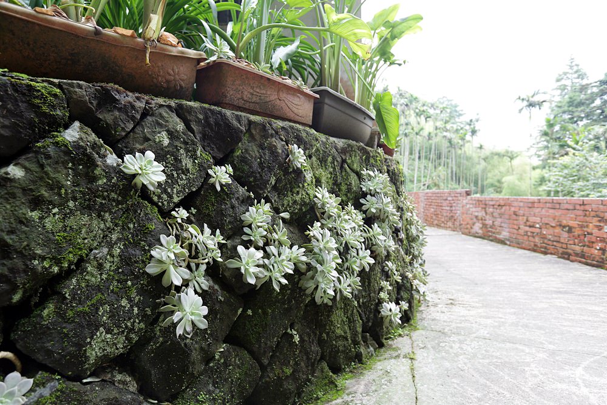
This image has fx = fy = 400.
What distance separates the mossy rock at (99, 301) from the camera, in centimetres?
95.4 cm.
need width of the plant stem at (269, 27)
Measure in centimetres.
1.9 cm.
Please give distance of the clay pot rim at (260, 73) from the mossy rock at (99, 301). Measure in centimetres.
86.9 cm.
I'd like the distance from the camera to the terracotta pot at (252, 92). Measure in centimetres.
138.1 cm.
